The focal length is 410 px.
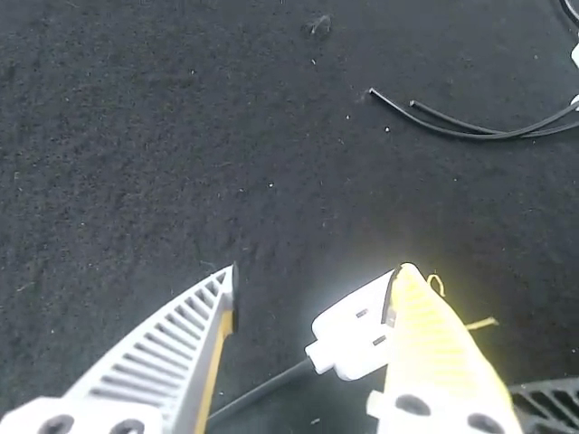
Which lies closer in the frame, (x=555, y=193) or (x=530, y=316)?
(x=530, y=316)

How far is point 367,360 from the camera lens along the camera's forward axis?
16.0 centimetres

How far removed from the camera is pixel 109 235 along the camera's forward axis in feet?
0.62

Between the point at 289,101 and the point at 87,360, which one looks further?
the point at 289,101

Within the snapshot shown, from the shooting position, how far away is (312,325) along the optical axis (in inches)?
6.98

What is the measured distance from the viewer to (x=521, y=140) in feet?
0.75

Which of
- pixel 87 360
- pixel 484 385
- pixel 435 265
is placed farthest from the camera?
pixel 435 265

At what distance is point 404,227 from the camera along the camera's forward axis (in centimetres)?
20.1

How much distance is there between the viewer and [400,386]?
0.08 meters

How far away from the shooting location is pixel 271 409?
0.535ft

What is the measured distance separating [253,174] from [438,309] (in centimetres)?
12.7

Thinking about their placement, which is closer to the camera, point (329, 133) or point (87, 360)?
point (87, 360)

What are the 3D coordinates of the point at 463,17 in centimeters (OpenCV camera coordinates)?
(12.2, -12.7, 27.2)

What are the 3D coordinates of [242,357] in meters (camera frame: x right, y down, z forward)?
(-0.015, 0.061, 0.171)

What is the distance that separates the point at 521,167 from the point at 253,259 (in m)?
0.15

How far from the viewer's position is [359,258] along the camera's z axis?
0.19m

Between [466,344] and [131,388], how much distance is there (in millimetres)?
69

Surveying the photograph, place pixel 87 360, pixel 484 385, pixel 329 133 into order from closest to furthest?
pixel 484 385 < pixel 87 360 < pixel 329 133

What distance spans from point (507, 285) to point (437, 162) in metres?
0.07

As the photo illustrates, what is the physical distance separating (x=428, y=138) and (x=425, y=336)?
0.16 meters

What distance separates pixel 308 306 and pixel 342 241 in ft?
0.12

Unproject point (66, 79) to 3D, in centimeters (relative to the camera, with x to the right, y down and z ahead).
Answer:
(-11.7, -7.2, 22.7)

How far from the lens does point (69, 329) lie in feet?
0.56
